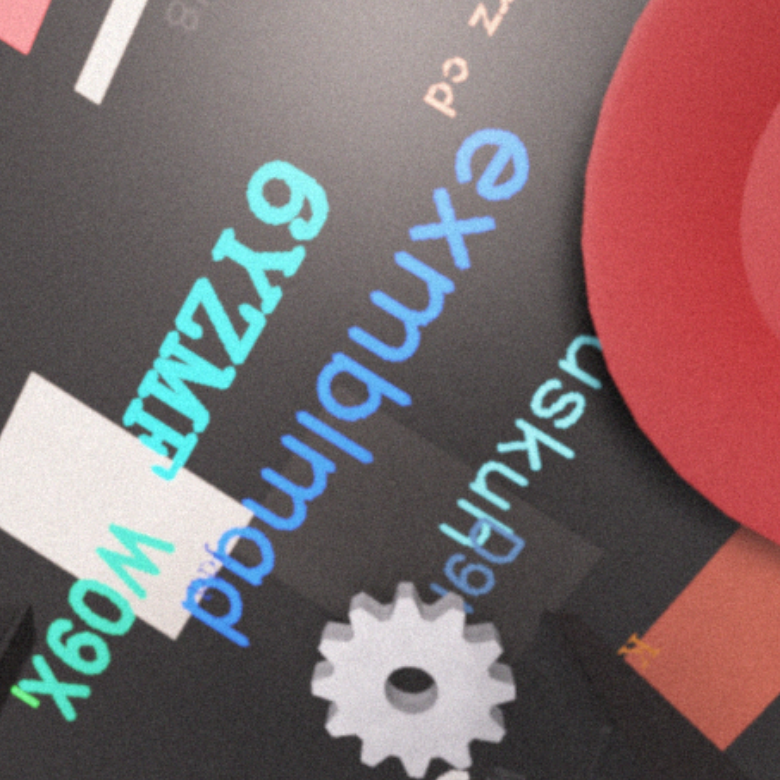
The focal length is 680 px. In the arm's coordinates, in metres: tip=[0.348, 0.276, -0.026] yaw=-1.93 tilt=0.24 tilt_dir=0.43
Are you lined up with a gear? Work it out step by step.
Gear: at (429, 710)
Going straight down, the gripper lands at: (332, 496)
Offset right in the picture: about 0.026 m
Offset up in the picture: about -0.049 m
Picture right, in the arm's axes = (cos(yaw), sin(yaw)) = (cos(-1.93), sin(-1.93)) = (-0.352, -0.936)
Picture up, in the arm's axes = (-sin(yaw), cos(yaw)) = (0.936, -0.352)
Move = offset right * picture right + offset up * picture up = 0.026 * (-0.352, -0.936) + (-0.049) * (0.936, -0.352) = (-0.055, -0.007) m
Goal = tip + move = (0.348, 0.276) + (-0.055, -0.007) = (0.293, 0.269) m
Length of the move = sqrt((-0.055)^2 + (-0.007)^2) = 0.055 m
Lined up (within 0.02 m)? 0.055 >= 0.02, so no
